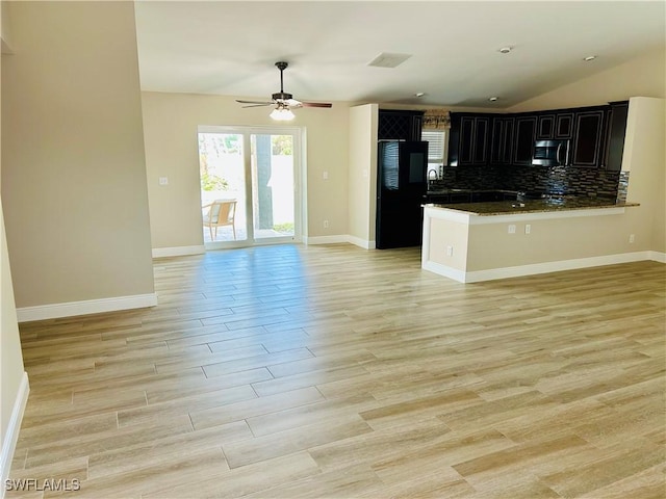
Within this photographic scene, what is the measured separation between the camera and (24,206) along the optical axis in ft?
12.9

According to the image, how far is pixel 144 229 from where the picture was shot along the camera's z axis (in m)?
4.32

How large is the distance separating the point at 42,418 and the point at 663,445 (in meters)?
3.34

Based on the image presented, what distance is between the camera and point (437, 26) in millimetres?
4719

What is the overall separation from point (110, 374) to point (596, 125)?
6.91m

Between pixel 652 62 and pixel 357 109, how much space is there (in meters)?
4.18

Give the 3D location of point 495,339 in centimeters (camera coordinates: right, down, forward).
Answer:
(133, 73, 368)

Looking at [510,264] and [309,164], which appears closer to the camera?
[510,264]

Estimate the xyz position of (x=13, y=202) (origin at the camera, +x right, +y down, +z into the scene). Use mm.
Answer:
(-2747, -406, 3883)

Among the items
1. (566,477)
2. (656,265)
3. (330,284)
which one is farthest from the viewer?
(656,265)

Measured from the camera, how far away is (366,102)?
7.53 m

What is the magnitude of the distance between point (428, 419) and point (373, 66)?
4640 mm

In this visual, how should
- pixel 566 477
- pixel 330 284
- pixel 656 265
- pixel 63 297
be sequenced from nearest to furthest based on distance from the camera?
1. pixel 566 477
2. pixel 63 297
3. pixel 330 284
4. pixel 656 265

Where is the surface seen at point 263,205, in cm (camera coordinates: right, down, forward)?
(-116, -74, 759)

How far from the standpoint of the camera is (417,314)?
4.26 meters

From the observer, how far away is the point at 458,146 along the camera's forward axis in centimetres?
784

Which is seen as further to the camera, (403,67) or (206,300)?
(403,67)

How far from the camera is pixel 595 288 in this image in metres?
5.14

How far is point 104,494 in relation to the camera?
197 centimetres

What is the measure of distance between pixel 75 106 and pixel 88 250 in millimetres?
1273

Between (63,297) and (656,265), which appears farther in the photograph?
(656,265)

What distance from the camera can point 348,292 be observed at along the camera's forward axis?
4.95m

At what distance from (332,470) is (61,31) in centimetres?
402
